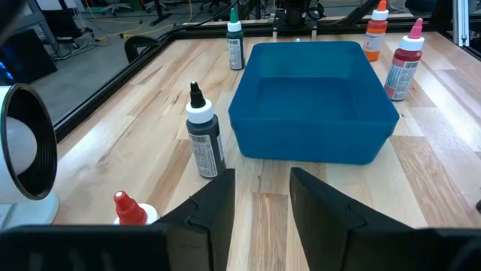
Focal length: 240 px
Specify the displacement of the fingertips to the red bottle at [129, 209], resolved along the gripper's left-right, up-down and forward-back axes.
[a] 7.3 cm left; 2.9 cm up; 1.7 cm forward [b] 7.3 cm right; 2.9 cm up; 1.7 cm forward [c] 7.3 cm left; 2.9 cm down; 1.7 cm forward [d] 7.3 cm right; 2.9 cm down; 1.7 cm forward
[c] 7.3 cm left; 2.9 cm down; 1.7 cm forward
from the fingertips, is the dark bottle at [204, 139] under 30 cm away
[a] Yes [b] No
[a] Yes
